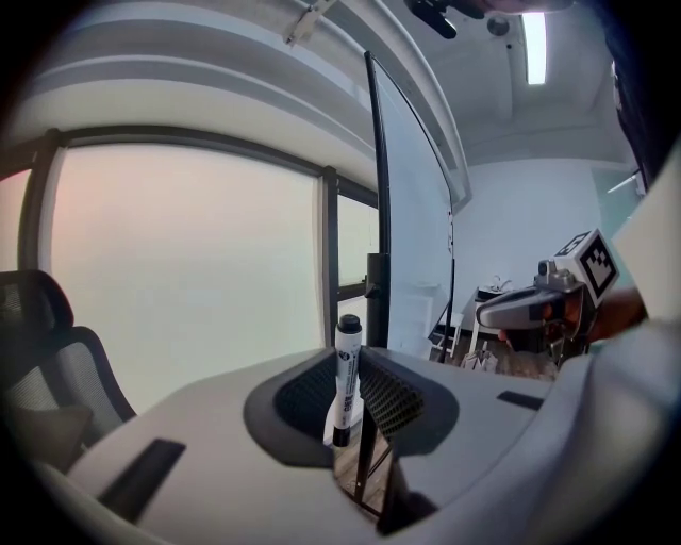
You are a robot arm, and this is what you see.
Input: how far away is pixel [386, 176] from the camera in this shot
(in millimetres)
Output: 257 mm
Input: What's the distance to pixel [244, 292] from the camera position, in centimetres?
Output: 79.1 cm
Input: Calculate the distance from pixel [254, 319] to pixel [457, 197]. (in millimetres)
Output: 2677 mm
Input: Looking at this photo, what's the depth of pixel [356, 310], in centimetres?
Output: 131.4 cm
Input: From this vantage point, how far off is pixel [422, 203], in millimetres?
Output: 438 mm
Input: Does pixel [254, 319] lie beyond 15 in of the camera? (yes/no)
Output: yes
